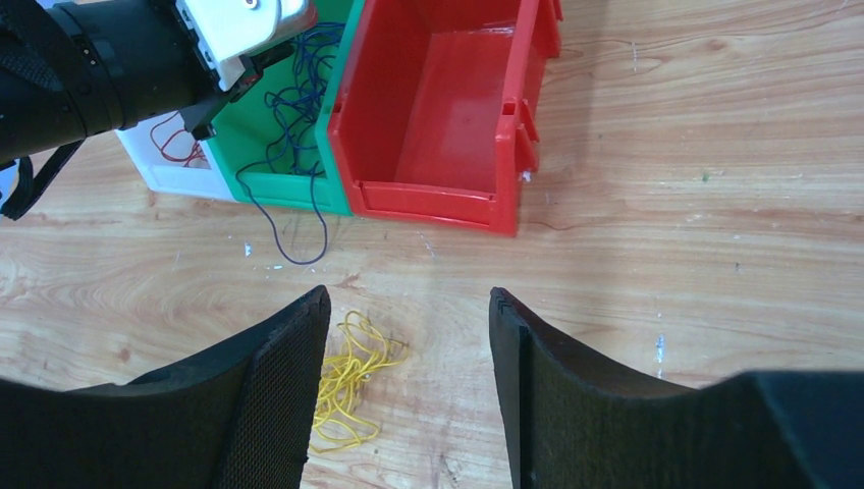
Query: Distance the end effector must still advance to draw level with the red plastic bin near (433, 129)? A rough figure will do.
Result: About 20 cm.
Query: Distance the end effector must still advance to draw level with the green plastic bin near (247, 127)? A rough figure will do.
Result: About 22 cm.
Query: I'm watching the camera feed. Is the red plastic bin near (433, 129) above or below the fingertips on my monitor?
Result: Above.
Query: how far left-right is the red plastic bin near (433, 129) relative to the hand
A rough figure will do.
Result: 1 cm right.
